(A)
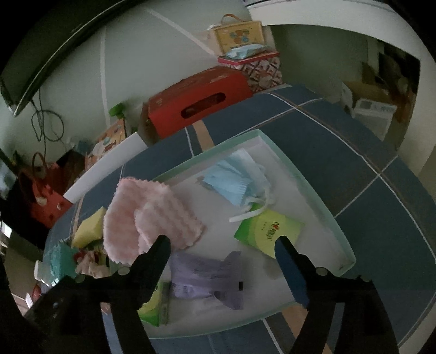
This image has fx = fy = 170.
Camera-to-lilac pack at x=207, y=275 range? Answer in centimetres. 15.3
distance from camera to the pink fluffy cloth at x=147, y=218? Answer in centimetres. 19.3
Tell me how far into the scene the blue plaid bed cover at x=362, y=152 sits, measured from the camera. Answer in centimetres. 19.0
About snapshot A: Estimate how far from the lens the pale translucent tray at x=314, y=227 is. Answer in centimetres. 16.9
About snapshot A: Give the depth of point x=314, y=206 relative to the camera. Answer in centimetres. 17.6
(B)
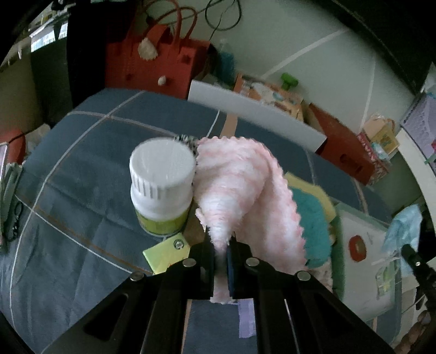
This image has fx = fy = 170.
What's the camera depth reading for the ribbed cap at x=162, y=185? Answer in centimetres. 10.7
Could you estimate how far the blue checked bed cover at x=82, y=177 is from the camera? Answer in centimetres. 17.9
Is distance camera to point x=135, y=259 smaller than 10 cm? No.
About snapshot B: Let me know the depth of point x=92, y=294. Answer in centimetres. 11.5
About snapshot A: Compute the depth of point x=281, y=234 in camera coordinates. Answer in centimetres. 15.9
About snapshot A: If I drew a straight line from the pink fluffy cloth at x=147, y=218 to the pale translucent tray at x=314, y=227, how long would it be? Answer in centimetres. 20.1
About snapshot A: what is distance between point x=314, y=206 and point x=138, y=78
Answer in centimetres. 75.6
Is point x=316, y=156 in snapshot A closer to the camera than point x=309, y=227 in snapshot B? No.
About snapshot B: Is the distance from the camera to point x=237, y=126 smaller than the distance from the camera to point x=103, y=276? No.
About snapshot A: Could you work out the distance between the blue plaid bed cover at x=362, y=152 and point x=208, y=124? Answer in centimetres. 32.4
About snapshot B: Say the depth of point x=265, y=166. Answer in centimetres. 12.7
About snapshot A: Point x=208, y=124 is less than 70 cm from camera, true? Yes.
